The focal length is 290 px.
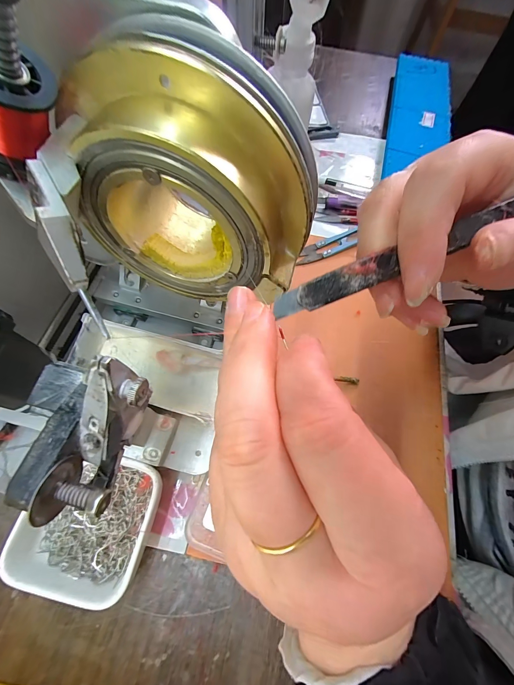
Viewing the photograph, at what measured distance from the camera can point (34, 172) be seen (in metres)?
0.10

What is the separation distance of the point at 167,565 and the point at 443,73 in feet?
2.39

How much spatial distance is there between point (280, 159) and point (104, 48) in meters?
0.07

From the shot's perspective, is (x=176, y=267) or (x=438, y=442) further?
(x=438, y=442)

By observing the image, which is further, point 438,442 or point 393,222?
point 438,442

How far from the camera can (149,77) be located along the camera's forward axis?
96 mm

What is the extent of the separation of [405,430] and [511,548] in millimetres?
105

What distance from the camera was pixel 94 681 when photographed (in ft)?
0.59

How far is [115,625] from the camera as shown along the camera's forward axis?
19.0cm

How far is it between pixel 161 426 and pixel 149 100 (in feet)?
0.61

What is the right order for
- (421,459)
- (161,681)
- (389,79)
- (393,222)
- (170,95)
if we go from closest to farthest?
(170,95) < (393,222) < (161,681) < (421,459) < (389,79)

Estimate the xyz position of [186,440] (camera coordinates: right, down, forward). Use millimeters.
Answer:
(-53, 74, 218)

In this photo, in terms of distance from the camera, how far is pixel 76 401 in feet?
0.39

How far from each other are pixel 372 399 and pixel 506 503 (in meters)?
0.12

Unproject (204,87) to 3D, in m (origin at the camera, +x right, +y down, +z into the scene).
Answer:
(-0.017, -0.084, 0.094)

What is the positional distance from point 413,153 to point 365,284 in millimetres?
373

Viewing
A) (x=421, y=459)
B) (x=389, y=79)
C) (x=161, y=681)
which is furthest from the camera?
(x=389, y=79)

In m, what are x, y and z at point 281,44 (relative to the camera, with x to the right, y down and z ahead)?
(0.019, -0.232, 0.222)

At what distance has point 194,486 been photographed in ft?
0.73

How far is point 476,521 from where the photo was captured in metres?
0.26

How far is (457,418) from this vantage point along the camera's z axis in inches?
11.80

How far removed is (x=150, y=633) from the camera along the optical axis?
0.19 m
